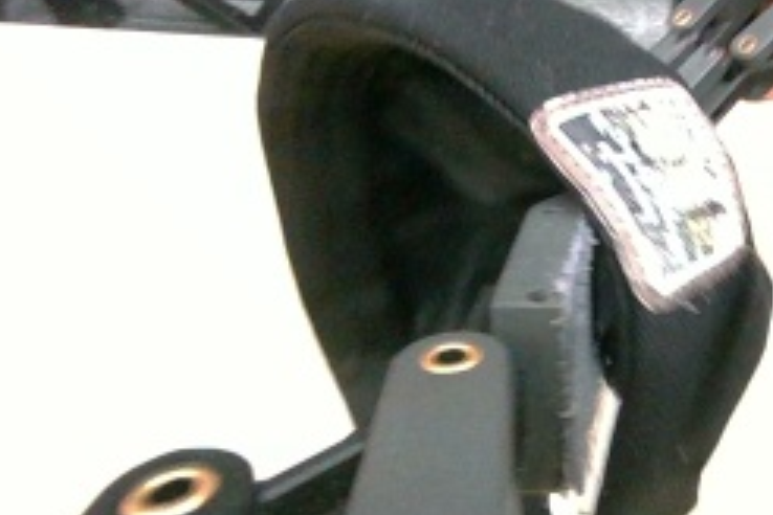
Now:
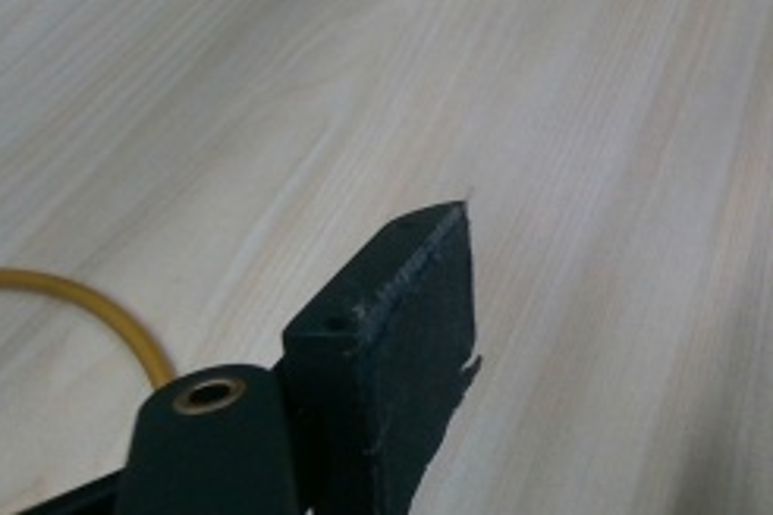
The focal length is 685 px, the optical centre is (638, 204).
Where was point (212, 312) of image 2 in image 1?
out of view
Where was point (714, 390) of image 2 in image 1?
out of view
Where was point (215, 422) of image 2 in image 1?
on the gripper
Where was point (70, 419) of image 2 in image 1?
out of view
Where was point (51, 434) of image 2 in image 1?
out of view
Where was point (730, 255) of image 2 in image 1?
out of view
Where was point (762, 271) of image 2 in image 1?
out of view
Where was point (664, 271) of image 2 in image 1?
out of view
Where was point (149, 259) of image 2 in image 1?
out of view
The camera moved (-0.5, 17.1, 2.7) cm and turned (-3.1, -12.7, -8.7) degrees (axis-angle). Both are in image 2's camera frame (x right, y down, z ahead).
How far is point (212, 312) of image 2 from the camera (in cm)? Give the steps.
In image 1: out of view, so can't triangulate
Depth by eye ≈ 17.6 cm
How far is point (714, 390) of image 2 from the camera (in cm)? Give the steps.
In image 1: out of view, so can't triangulate
Depth by eye ≈ 16.1 cm
